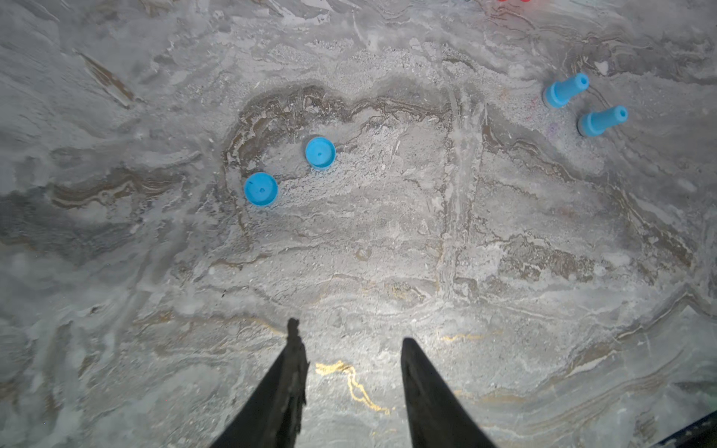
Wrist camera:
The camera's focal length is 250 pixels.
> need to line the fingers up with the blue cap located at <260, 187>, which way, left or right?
left
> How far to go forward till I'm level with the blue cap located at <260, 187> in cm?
around 13.1 centimeters
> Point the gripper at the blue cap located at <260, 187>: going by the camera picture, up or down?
up
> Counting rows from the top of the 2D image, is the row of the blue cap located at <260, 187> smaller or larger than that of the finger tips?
smaller
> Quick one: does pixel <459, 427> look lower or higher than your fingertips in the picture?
lower
